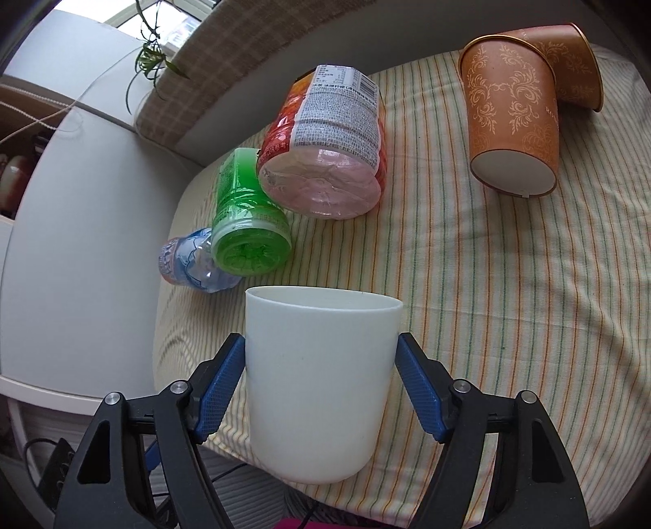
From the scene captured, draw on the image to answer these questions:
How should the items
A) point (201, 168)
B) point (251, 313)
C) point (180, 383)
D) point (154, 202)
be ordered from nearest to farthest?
point (180, 383), point (251, 313), point (154, 202), point (201, 168)

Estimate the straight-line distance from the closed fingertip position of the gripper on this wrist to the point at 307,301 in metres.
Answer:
0.022

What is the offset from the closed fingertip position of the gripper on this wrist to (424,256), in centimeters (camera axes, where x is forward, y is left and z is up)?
(1.3, -6.2, 4.5)

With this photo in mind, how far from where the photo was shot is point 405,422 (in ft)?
0.397

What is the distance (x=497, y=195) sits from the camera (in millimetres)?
119

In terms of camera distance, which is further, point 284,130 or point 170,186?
point 170,186

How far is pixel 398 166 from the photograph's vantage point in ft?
0.553

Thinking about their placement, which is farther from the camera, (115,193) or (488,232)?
(115,193)

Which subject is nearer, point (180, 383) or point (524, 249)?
point (180, 383)

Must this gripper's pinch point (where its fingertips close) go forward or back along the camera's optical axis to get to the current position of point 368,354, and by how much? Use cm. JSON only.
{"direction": "back", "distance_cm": 4.2}

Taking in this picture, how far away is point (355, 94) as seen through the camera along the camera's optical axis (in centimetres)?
12.9

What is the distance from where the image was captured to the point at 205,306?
277 mm

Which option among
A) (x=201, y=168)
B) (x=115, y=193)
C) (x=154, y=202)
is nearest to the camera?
(x=115, y=193)

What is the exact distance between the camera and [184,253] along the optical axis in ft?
0.678

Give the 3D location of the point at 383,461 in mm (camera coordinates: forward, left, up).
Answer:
(118, -39, -118)

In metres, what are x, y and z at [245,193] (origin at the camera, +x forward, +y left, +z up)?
(0.186, 0.060, 0.062)

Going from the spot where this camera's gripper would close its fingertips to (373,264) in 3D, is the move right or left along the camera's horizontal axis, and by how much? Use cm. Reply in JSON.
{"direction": "right", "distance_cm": 3.3}

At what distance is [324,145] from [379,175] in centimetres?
3.6

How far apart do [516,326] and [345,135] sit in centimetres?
13.4

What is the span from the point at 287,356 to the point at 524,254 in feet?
0.429

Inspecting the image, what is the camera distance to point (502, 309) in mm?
106

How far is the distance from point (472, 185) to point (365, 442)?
0.512ft

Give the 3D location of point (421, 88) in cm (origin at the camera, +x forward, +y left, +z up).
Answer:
(17.0, -9.2, 16.6)

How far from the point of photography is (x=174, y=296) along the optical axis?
13.59 inches

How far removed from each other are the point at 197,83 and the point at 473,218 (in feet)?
1.543

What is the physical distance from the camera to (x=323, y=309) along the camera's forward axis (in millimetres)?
81

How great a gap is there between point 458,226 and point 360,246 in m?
0.068
